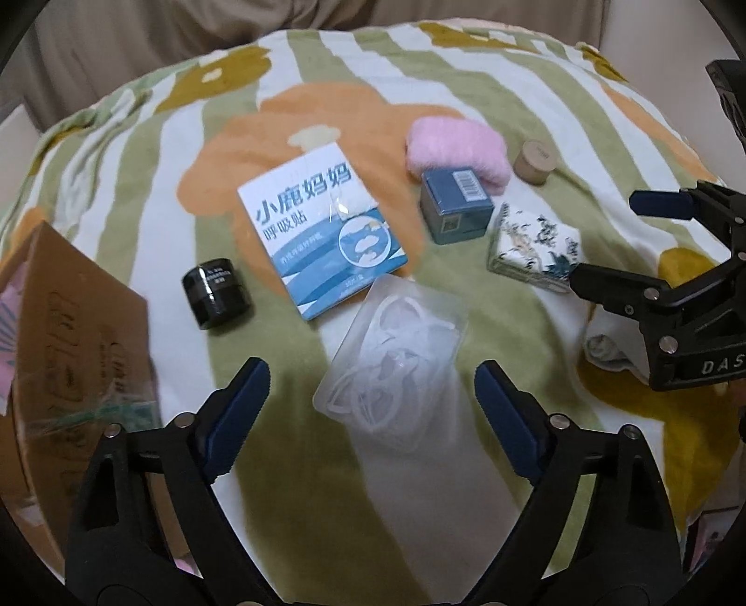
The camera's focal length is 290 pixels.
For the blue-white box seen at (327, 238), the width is 2.5 inches.
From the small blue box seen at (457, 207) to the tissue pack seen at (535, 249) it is 2.2 inches.
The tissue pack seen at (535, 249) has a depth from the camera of 6.1 inches.
